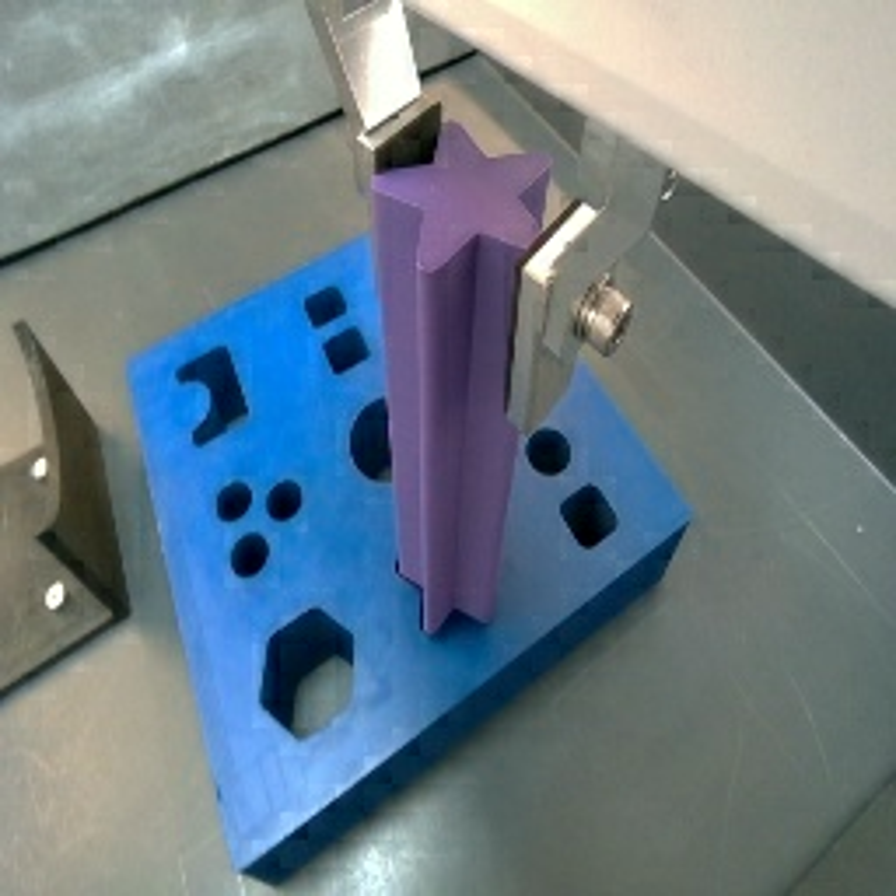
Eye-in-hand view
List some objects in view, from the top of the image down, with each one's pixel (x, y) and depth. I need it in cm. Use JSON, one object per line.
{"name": "black metal bracket", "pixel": [61, 561], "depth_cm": 26.0}
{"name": "blue shape sorter board", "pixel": [320, 687], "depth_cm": 28.1}

